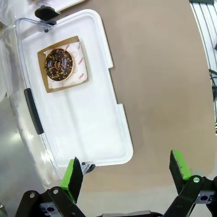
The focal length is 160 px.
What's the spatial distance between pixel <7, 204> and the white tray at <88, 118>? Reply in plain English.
I get 3.353 m.
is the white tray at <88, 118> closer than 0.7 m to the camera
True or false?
True.
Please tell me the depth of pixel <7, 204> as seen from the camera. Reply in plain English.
It's roughly 2.423 m from the lens.
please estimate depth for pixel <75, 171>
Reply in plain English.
It's 0.132 m away.
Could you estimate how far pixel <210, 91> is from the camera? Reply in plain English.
I'd say 0.393 m.
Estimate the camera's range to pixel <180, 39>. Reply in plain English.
Estimated at 0.381 m.
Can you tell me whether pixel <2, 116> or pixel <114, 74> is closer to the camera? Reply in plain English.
Pixel <114, 74> is nearer the lens.
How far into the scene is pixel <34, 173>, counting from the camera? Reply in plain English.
About 1.897 m.
